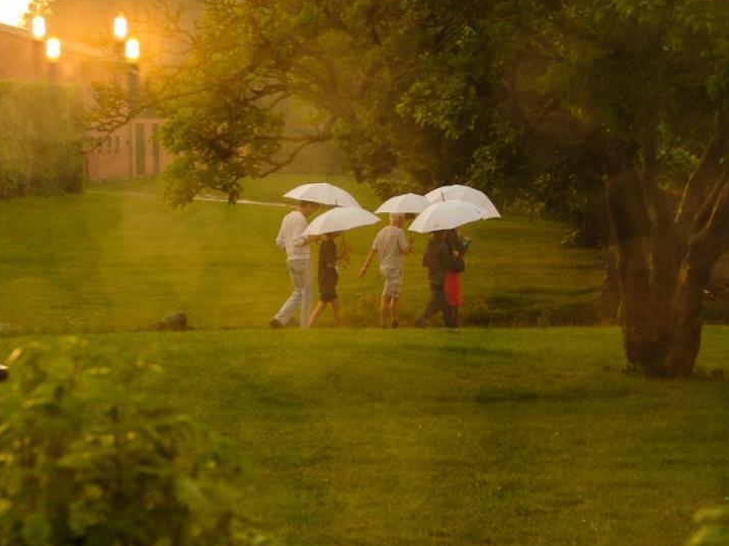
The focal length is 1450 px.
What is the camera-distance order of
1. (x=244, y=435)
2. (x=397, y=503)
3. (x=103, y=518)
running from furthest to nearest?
(x=244, y=435) → (x=397, y=503) → (x=103, y=518)

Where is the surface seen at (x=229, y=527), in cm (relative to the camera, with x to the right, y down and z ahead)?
(-31, 59, 340)

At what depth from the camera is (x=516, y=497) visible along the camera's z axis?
10374mm

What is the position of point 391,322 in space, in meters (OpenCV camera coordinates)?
(0.39, 0.72, 21.22)

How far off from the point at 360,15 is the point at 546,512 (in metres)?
6.05

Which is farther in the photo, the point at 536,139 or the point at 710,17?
the point at 536,139

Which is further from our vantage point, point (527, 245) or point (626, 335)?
point (527, 245)

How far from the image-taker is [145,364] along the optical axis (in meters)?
3.48

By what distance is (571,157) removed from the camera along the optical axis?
2194 cm

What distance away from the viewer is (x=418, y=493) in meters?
10.5

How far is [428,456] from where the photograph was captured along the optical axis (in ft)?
38.3

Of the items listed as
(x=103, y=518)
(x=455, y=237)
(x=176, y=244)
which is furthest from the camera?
(x=176, y=244)

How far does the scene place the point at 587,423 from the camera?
13.0 m

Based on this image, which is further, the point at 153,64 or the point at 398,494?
the point at 153,64

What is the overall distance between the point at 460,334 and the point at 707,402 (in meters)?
4.89

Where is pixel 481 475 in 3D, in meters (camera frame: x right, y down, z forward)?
(0.89, 1.54, 11.05)

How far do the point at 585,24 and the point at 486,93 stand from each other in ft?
5.98

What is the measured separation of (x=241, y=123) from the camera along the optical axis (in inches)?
605

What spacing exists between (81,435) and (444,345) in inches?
530

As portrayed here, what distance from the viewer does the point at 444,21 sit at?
46.5ft

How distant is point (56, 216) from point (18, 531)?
41150mm

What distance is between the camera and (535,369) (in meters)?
15.6

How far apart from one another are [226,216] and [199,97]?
3320cm
